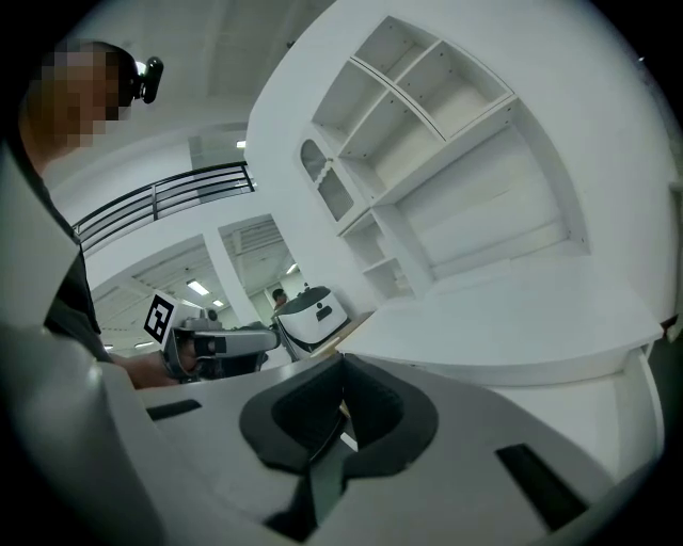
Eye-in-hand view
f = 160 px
[request] Not the pixel distance, the real one: how far is pixel (358, 295) from pixel (283, 246) (centimetres)?
[reply] 290
[request] How far into the scene is pixel (274, 137), counting from the camera (centimetres)?
[reply] 139
[request] Is pixel (440, 160) less than 90 cm out from the lens?
[reply] Yes
